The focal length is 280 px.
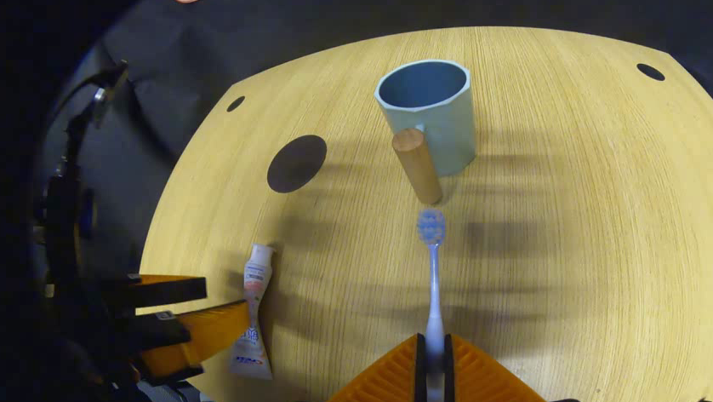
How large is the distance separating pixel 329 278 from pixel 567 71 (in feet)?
1.612

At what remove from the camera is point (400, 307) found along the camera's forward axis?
22.6cm

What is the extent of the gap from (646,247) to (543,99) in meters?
0.255

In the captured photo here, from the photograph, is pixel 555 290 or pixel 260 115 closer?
pixel 555 290

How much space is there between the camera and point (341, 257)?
0.918 feet

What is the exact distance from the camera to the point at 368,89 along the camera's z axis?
16.75 inches

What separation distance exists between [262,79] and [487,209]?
748 millimetres

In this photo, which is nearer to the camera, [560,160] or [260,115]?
[560,160]

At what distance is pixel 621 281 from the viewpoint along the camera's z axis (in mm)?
145

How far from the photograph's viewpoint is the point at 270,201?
377 mm

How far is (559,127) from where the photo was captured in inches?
9.84

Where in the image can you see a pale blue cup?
(428,114)

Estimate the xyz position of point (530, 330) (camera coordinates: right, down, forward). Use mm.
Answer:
(138, 123, 167)

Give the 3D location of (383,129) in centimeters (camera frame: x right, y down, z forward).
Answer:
(3.2, -10.8, 35.3)

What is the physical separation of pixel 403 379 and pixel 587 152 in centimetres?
31.3

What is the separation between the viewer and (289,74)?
0.623 metres

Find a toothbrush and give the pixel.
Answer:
[432, 267]

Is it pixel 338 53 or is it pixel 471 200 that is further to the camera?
pixel 338 53

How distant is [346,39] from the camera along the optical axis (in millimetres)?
573
